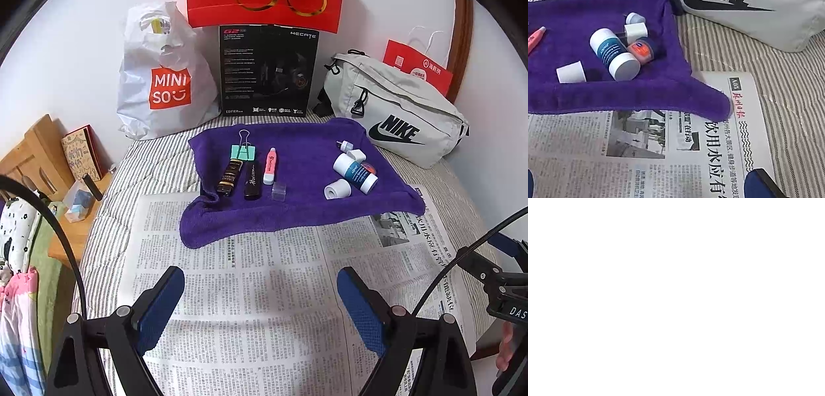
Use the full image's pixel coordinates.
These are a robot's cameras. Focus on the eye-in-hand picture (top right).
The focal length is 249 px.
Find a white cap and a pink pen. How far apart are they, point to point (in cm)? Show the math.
White cap: pixel (570, 72), depth: about 28.3 cm
Pink pen: pixel (529, 47), depth: about 34.6 cm
Difference across the image: about 9.8 cm
Depth difference = 34.6 - 28.3 = 6.3 cm
Distance = sqrt(difference across the image^2 + depth difference^2) = sqrt(9.8^2 + 6.3^2) = 11.7 cm
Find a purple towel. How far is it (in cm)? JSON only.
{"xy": [562, 93], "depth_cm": 26.4}
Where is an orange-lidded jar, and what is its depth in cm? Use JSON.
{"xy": [641, 49], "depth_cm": 31.5}
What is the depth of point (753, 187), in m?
0.10
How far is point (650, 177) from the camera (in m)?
0.23
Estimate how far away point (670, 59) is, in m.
0.31
